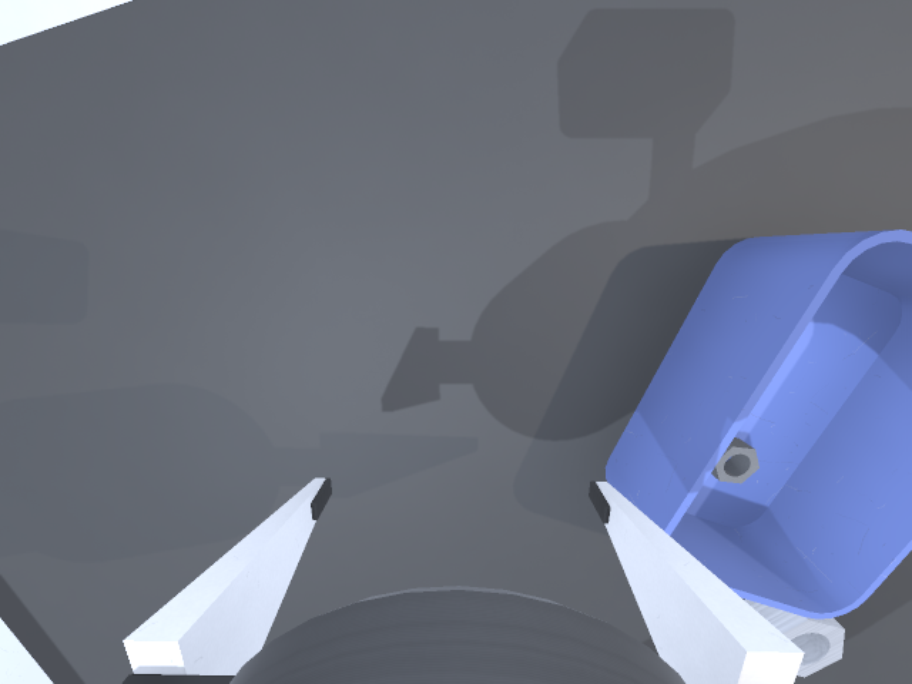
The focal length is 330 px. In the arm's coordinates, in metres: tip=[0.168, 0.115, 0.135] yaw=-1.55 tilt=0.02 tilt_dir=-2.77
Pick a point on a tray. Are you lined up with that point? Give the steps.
Tray: at (801, 429)
Spot straight below the gripper: (459, 428)
Error right in the picture ≈ 0.171 m
Error up in the picture ≈ 0.001 m
Picture right, in the arm's axes = (cos(yaw), sin(yaw)) = (cos(-1.55), sin(-1.55)) = (0.021, -1.000)
Picture up, in the arm's axes = (-sin(yaw), cos(yaw)) = (1.000, 0.021)
Move = error right × picture right + error up × picture up = 0.171 × (0.021, -1.000) + 0.001 × (1.000, 0.021) = (0.005, -0.171) m
New position = tip + move = (0.168, 0.115) + (0.005, -0.171) = (0.173, -0.056) m
Distance to move = √(0.005² + (-0.171)²) = 0.171 m
Lined up (within 0.02 m)? 0.171 ≥ 0.02, so no
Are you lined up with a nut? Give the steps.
Nut: at (737, 463)
Spot straight below the gripper: (459, 428)
Error right in the picture ≈ 0.140 m
Error up in the picture ≈ -0.015 m
Picture right, in the arm's axes = (cos(yaw), sin(yaw)) = (cos(-1.55), sin(-1.55)) = (0.021, -1.000)
Picture up, in the arm's axes = (-sin(yaw), cos(yaw)) = (1.000, 0.021)
Move = error right × picture right + error up × picture up = 0.140 × (0.021, -1.000) + (-0.015) × (1.000, 0.021) = (-0.012, -0.140) m
New position = tip + move = (0.168, 0.115) + (-0.012, -0.140) = (0.156, -0.025) m
Distance to move = √((-0.012)² + (-0.140)²) = 0.141 m
Lined up (within 0.02 m)? 0.141 ≥ 0.02, so no
